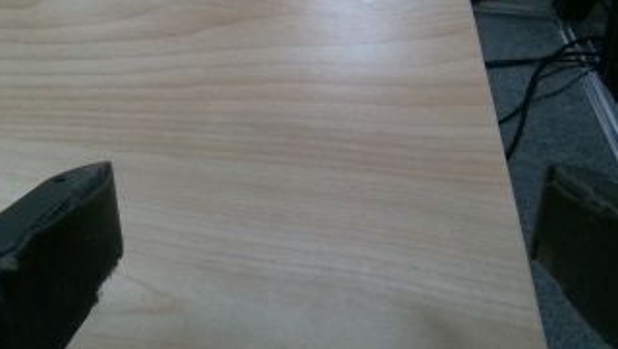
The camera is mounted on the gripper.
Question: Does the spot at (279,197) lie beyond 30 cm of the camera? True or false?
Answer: false

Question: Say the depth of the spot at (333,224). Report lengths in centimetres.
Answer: Roughly 13.4 cm from the viewpoint.

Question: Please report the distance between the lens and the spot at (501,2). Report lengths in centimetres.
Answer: Depth: 129.1 cm.

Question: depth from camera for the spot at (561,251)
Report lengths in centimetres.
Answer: That's 8.2 cm.

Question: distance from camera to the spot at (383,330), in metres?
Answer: The depth is 0.117 m.

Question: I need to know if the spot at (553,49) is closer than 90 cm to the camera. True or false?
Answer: false

